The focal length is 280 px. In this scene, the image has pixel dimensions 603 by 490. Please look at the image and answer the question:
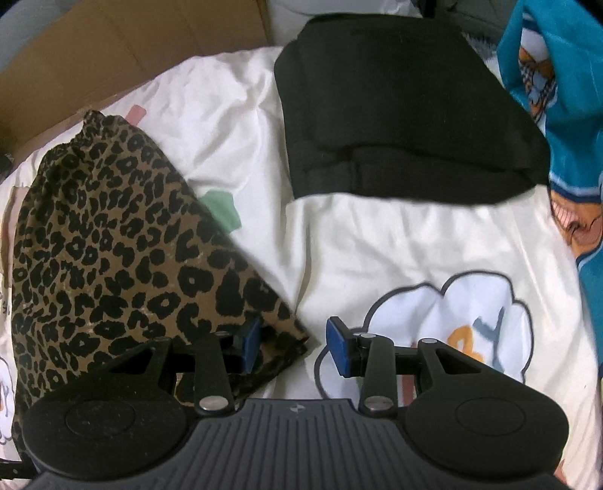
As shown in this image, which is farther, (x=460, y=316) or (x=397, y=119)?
(x=397, y=119)

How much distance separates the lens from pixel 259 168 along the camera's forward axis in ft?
0.706

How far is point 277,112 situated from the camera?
0.830ft

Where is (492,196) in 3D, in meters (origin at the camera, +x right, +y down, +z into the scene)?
(0.161, -0.051, 0.191)

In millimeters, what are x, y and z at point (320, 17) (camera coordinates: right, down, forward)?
(28, -335, 286)

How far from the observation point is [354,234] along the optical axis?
0.202 meters

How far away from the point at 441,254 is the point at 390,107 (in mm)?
124

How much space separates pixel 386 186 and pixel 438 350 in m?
0.145

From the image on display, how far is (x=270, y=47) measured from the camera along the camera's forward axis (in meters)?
0.318

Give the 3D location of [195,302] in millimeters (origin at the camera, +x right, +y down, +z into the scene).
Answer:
(-74, 32, 186)

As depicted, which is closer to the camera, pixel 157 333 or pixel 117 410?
pixel 117 410

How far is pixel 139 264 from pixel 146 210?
51mm

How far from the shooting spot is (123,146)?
0.242 m

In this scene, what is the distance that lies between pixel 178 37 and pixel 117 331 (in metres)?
0.417

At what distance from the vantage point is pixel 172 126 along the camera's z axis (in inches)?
10.69

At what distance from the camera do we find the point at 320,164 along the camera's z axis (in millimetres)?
213

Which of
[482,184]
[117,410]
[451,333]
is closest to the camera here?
[117,410]

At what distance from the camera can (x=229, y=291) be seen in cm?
18.1

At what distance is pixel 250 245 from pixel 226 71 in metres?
0.237

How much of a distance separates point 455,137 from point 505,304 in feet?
0.448

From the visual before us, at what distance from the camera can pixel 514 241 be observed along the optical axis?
7.18 inches

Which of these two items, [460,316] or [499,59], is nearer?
[460,316]

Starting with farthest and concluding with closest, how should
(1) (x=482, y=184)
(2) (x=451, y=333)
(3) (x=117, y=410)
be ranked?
1. (1) (x=482, y=184)
2. (2) (x=451, y=333)
3. (3) (x=117, y=410)
